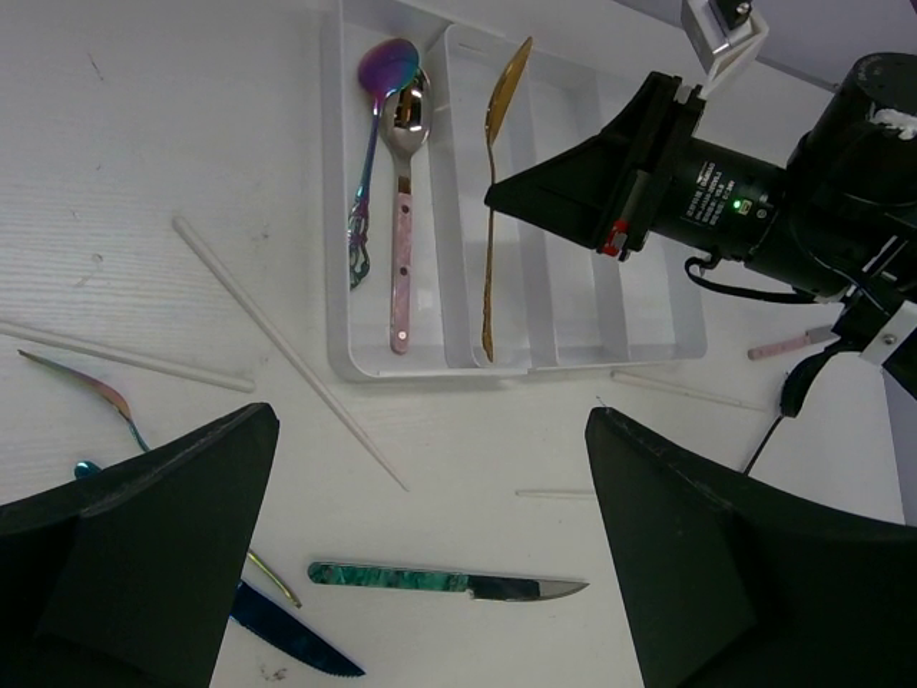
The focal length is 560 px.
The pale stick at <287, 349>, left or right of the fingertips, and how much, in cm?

10.2 cm to the left

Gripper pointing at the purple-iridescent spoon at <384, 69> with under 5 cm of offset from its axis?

no

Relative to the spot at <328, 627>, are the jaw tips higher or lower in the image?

higher

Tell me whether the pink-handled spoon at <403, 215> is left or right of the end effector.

left

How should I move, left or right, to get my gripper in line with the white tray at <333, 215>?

left

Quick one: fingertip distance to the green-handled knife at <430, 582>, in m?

roughly 0.276 m

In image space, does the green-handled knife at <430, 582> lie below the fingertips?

yes

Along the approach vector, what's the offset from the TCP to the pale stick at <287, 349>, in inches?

roughly 5.8 in

